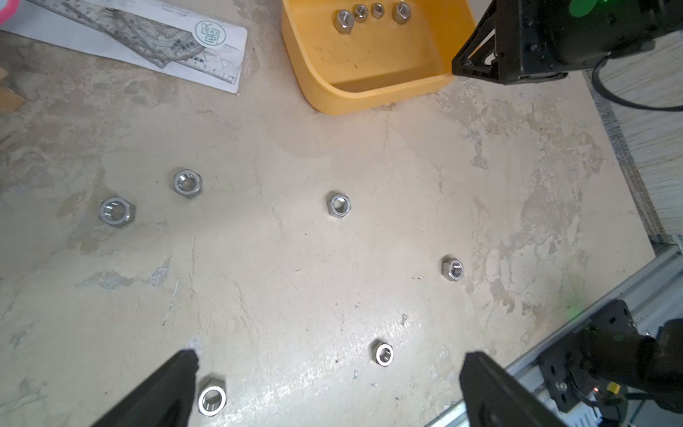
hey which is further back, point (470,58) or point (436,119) Point (436,119)
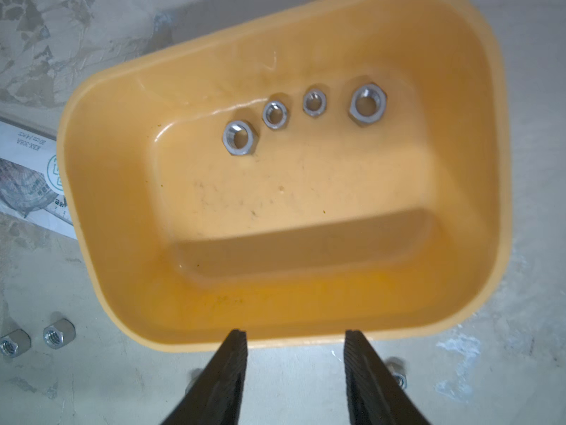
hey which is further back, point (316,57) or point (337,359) Point (337,359)
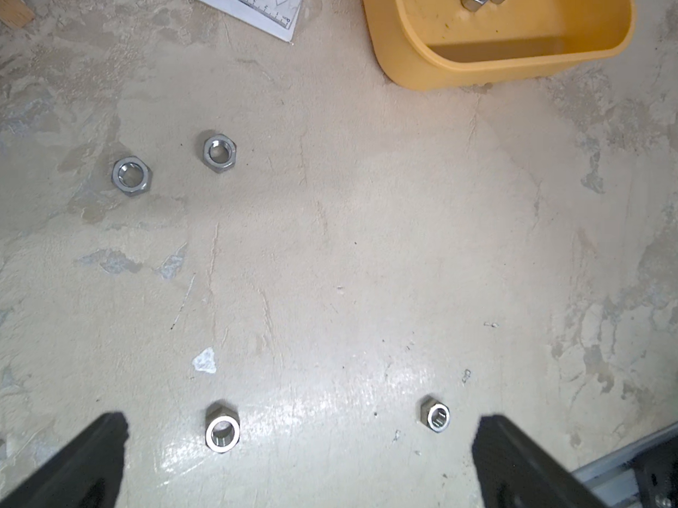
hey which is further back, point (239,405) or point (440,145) Point (440,145)
